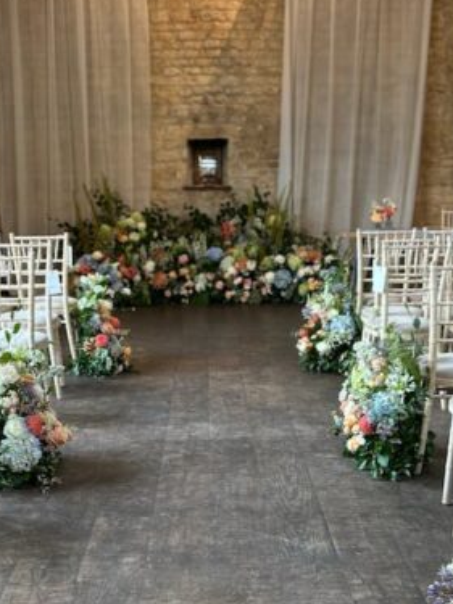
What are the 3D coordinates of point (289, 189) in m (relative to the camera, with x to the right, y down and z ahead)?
(0.74, -1.32, 11.36)

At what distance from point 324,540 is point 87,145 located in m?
8.59

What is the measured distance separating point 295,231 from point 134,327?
3484mm

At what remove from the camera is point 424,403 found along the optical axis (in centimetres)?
428

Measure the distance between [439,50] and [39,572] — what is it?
31.8 ft

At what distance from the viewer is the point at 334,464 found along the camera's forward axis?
436cm

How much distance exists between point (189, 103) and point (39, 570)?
896 cm

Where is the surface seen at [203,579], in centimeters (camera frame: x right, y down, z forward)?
(-8, 95, 309)

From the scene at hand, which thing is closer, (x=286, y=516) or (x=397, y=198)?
(x=286, y=516)

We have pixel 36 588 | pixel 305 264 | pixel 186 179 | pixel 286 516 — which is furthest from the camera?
pixel 186 179

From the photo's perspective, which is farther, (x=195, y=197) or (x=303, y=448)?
(x=195, y=197)

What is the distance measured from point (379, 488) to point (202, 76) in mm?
8263

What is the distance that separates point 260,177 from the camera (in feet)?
38.1

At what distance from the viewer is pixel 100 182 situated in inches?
447

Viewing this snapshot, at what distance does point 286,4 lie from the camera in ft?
36.9

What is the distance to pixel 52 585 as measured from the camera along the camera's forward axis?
9.94ft

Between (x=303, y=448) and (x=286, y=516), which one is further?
(x=303, y=448)

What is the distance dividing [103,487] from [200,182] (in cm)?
791

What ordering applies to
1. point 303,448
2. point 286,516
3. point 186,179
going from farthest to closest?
point 186,179, point 303,448, point 286,516

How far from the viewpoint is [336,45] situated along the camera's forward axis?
1128 cm

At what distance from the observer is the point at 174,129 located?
11.5 m

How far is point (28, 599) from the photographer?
9.59 feet

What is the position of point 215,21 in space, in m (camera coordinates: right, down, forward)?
(-0.14, -3.24, 11.39)
